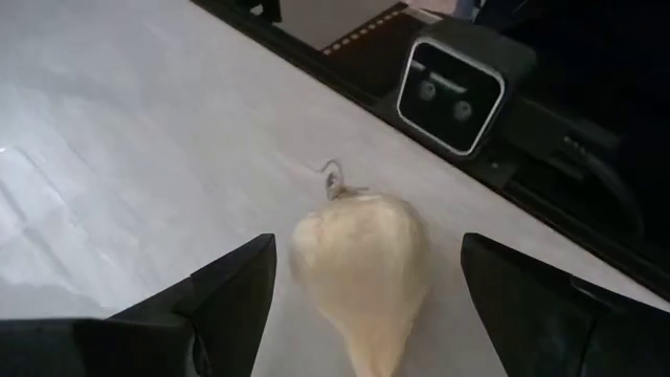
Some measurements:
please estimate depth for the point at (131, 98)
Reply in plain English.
I'd estimate 7.1 inches.
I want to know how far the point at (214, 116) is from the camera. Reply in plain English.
About 6.9 inches.
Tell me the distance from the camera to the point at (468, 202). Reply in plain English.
Somewhere near 5.9 inches.
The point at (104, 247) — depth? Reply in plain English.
That's 5.3 inches.
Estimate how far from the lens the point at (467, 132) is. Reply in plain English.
The point at (467, 132) sits about 5.7 inches away.
